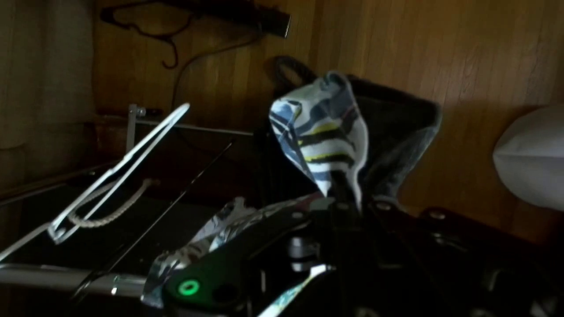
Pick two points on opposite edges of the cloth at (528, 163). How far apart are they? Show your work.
Real size ≈ 33.9 cm
Edges: (528, 114), (528, 202)
Apparent size = 202 - 114 = 88 px
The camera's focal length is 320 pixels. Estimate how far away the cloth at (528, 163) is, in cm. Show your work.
Distance = focal length × real size / apparent size = 320 × 33.9 / 88 = 123.3 cm
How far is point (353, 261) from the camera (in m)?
0.089
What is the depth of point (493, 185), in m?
1.282
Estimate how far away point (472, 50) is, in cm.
122.8
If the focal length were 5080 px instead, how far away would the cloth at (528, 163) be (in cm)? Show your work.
Distance = focal length × real size / apparent size = 5080 × 33.9 / 88 = 1957.0 cm
